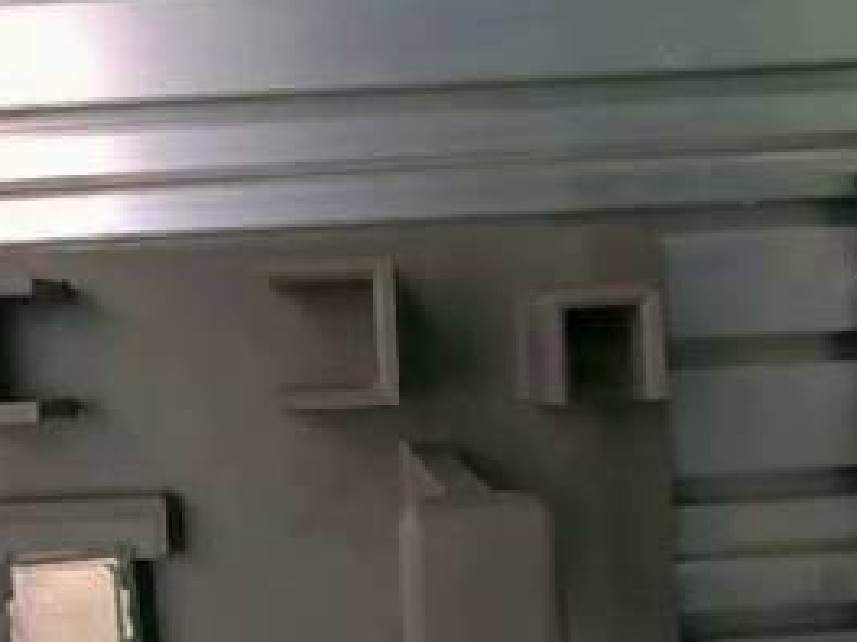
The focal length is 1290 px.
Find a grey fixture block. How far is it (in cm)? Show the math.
Location: (472, 539)
Edges: (404, 557), (553, 551)
Apparent size = √((553 − 404)² + (557 − 551)²) = 149 px
Physical size ≈ 2.7 cm
Depth = focal length × physical size / apparent size = 1290 × 2.7 / 149 = 23.4 cm
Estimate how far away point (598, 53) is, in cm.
38.1
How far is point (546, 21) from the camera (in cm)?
38.2
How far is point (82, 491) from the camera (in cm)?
37.0
